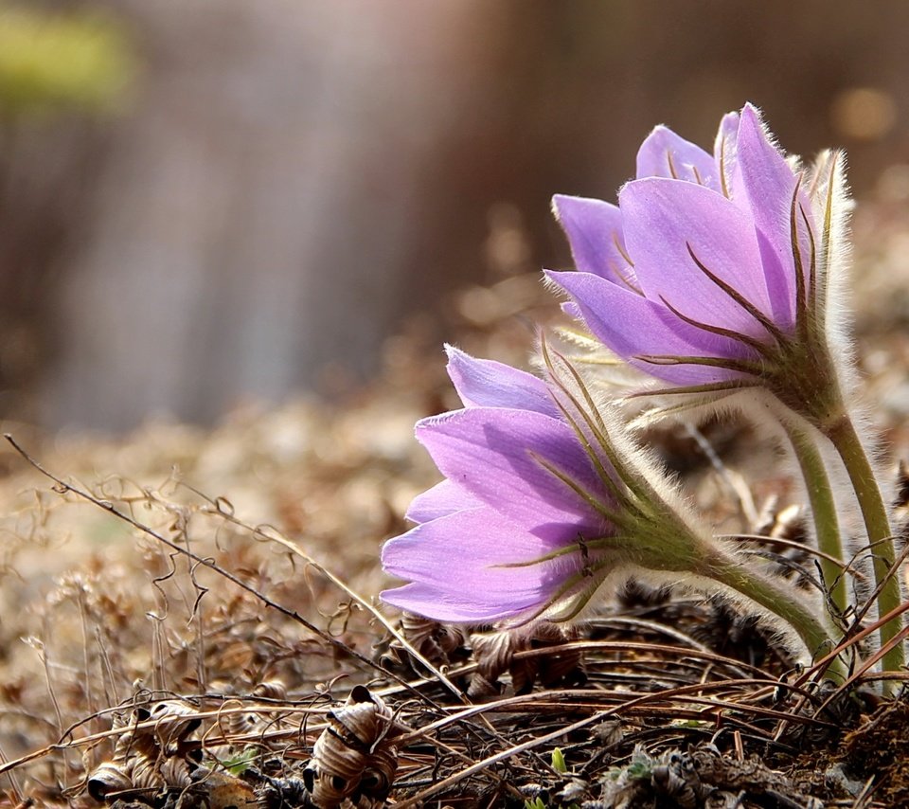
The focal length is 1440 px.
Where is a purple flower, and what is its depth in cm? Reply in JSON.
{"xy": [556, 513], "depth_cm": 20.9}
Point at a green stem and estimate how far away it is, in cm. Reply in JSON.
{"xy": [874, 531], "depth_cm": 22.0}
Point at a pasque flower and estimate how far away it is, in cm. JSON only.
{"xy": [733, 297], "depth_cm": 21.2}
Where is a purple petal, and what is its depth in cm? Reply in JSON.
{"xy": [772, 210], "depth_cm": 21.2}
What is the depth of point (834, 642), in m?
0.22
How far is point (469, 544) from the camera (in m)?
0.21
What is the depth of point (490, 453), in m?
0.21
